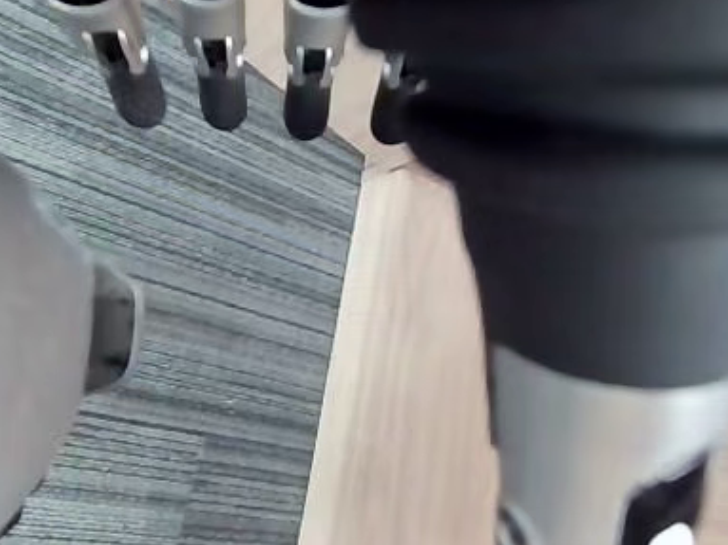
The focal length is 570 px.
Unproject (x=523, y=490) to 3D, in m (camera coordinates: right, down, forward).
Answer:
(0.018, 0.025, 0.070)

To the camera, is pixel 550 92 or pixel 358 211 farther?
pixel 358 211

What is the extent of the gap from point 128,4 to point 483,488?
58.0 centimetres

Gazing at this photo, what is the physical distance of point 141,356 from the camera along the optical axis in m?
0.472

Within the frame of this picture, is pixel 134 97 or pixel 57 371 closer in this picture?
pixel 57 371

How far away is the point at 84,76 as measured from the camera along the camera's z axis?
46.3 centimetres

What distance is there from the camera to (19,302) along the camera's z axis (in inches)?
3.26

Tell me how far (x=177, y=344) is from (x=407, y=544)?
0.276 meters

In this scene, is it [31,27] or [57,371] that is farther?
[31,27]

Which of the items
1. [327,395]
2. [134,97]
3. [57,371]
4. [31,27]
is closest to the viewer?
[57,371]

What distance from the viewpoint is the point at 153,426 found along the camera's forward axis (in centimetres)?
47.3

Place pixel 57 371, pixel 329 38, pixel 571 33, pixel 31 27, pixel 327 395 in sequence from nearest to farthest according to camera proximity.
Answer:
pixel 571 33
pixel 57 371
pixel 329 38
pixel 31 27
pixel 327 395

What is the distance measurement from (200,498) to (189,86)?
1.217ft

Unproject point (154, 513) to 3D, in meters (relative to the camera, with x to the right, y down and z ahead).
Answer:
(-0.172, 0.196, 0.469)

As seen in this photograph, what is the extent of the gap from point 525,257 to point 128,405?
0.470m

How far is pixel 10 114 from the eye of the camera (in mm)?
427

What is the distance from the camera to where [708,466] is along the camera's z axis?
6.6cm

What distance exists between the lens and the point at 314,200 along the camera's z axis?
1.946 feet

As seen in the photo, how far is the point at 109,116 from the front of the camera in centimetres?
47.3

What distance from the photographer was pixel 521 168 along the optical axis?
1.94 inches

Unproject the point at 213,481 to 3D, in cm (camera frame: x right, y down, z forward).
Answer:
(-13.1, 18.0, 50.1)

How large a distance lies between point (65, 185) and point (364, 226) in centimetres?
29.6

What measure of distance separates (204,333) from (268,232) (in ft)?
0.385
